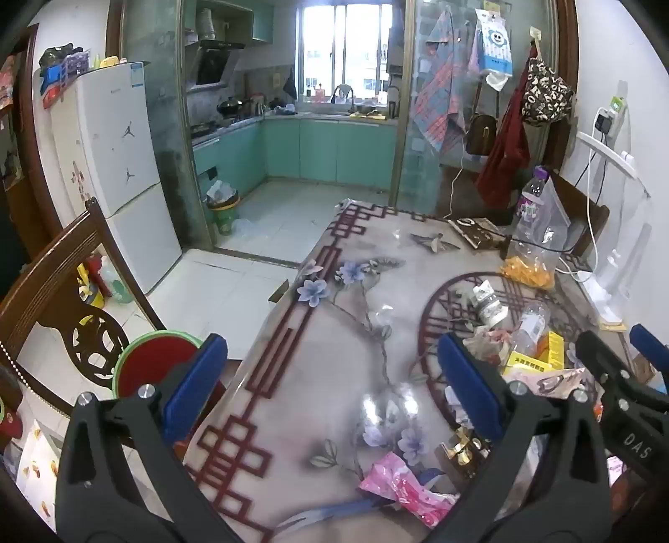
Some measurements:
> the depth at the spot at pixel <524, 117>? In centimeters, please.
Close to 67 cm.
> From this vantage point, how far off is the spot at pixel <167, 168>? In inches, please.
I'd estimate 56 in.
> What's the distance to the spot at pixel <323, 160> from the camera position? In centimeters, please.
I'd say 257 cm.
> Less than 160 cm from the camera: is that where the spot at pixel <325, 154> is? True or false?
false
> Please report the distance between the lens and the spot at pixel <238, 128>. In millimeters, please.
2030 mm from the camera.
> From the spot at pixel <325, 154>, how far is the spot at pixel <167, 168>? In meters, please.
About 1.60 m apart.
